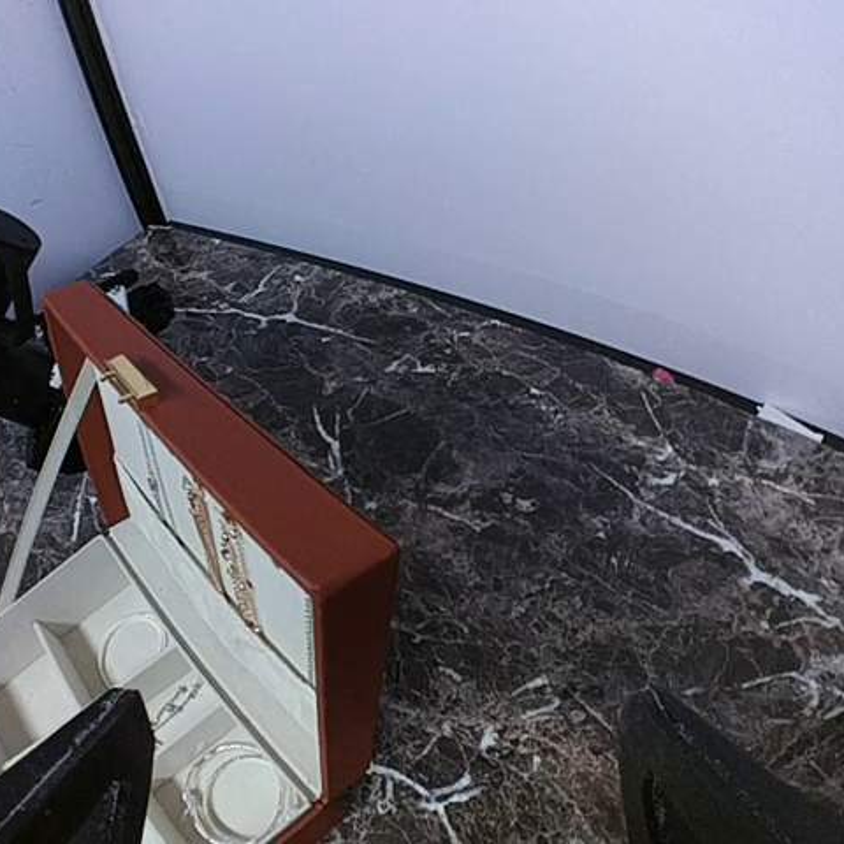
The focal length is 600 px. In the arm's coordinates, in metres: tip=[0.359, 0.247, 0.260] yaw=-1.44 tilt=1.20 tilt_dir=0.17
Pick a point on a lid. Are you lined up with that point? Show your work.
Lid: at (283, 561)
Spot straight below the gripper: (438, 832)
Offset right in the image ≈ -0.029 m
Offset up in the image ≈ 0.052 m
Image right, in the arm's axes = (cos(yaw), sin(yaw)) = (cos(-1.44), sin(-1.44)) = (0.130, -0.991)
Image up, in the arm's axes = (-sin(yaw), cos(yaw)) = (0.991, 0.130)
Move = offset right × image right + offset up × image up = -0.029 × (0.130, -0.991) + 0.052 × (0.991, 0.130) = (0.048, 0.035) m
Goal = tip + move = (0.359, 0.247) + (0.048, 0.035) = (0.407, 0.282) m
Length of the move = √(0.048² + 0.035²) = 0.059 m
Lined up (within 0.02 m)? 0.059 ≥ 0.02, so no
